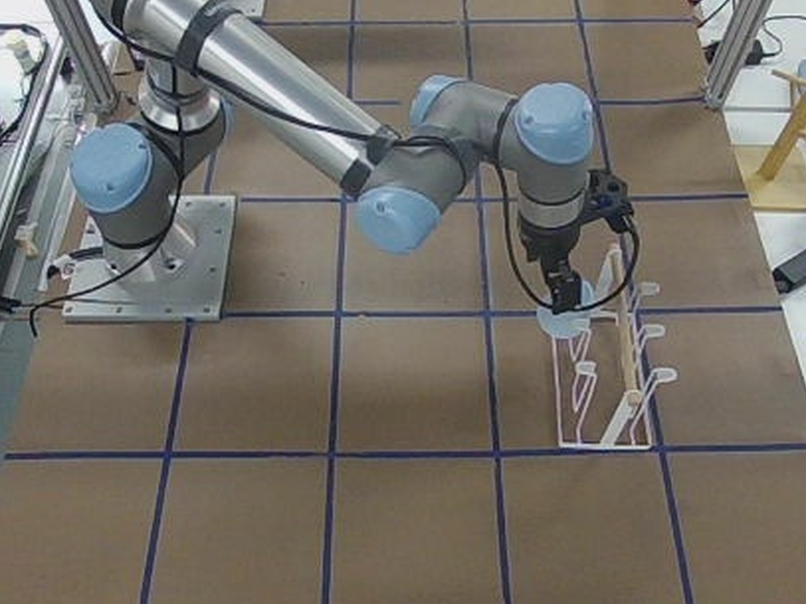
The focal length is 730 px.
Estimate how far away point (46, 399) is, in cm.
110.3
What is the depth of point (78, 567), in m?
0.981
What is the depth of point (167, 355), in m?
1.144
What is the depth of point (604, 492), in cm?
102.6
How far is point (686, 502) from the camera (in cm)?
101.9
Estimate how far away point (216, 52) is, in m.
0.693
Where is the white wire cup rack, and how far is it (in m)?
(603, 383), 1.107 m
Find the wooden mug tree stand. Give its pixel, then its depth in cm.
(783, 175), 139.7 cm
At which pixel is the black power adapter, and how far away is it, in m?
(801, 268), 1.279 m
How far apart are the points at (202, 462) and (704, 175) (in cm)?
98.8
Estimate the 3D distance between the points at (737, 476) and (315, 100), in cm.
77.0
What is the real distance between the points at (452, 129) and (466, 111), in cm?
3.2
